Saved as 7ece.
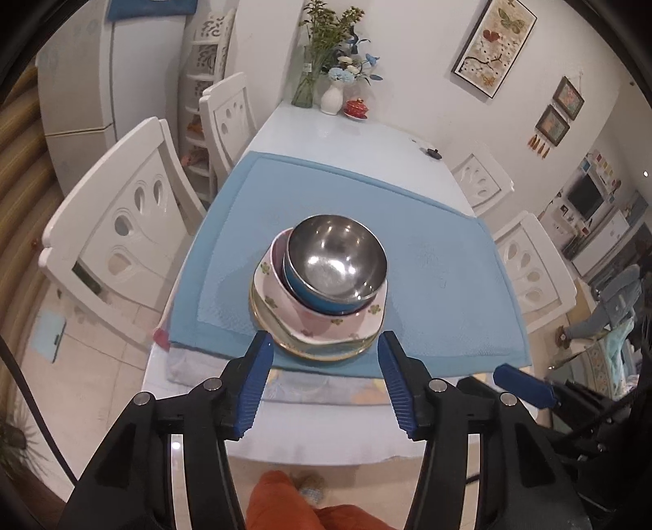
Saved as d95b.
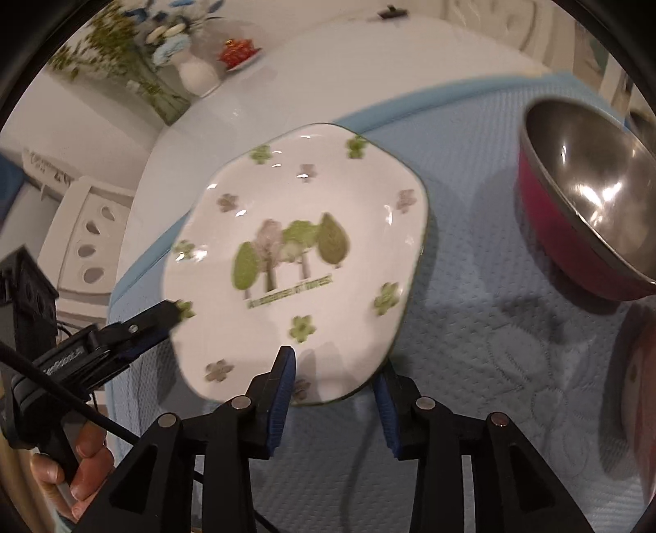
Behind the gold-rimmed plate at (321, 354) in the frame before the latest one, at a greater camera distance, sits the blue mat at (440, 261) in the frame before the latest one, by 0.22 metres.
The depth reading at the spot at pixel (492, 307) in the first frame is 0.48 metres.
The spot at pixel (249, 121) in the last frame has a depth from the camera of 0.28 metres.
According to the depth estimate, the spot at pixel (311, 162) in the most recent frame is 0.16 metres from the camera.
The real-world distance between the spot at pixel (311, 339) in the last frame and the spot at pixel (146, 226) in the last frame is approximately 0.34 metres.
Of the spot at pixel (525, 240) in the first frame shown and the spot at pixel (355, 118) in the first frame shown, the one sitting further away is the spot at pixel (355, 118) in the first frame shown.
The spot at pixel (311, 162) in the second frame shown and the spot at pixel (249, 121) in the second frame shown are 0.21 metres apart.
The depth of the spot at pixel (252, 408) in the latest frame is 0.07 metres.
